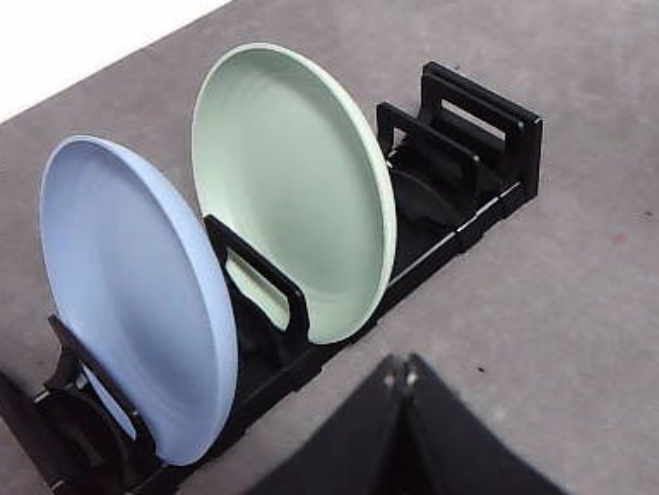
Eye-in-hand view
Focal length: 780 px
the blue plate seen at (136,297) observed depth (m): 0.523
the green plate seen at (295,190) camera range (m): 0.533
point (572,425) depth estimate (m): 0.474
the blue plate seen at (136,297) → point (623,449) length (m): 0.322
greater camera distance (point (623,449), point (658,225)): point (658,225)
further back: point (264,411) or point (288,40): point (288,40)
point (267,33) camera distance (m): 0.818
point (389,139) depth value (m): 0.621
